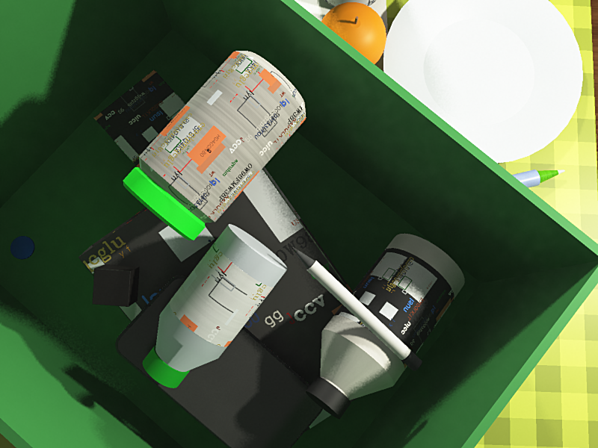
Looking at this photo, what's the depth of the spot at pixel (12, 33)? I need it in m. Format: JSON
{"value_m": 0.42}
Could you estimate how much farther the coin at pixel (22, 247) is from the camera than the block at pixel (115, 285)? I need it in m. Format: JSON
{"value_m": 0.14}
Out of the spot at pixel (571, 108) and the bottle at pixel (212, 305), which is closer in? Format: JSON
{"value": "bottle at pixel (212, 305)"}
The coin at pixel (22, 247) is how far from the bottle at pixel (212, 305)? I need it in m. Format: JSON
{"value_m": 0.26}
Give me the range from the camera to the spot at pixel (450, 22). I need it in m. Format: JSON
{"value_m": 0.61}
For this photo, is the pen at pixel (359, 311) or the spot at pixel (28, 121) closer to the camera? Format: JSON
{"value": "pen at pixel (359, 311)"}
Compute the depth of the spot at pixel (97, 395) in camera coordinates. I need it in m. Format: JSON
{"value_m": 0.49}
